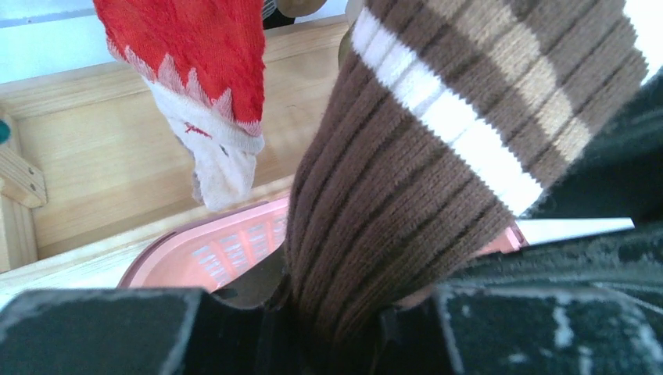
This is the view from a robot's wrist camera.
1. Which is nearest the camera out of the point at [644, 270] and the point at [153, 112]?
The point at [644, 270].
2. Which is nearest the camera out of the point at [197, 312] and the point at [73, 104]?
The point at [197, 312].
3. Which is nearest the camera out of the point at [8, 212] and the point at [386, 133]?
The point at [386, 133].
4. How much distance separates the camera from the point at [1, 151] (m)?
0.333 m.
5. If I drew a straight line from the point at [386, 133] to the point at [1, 151], how long would it be (m)?
0.437 m.
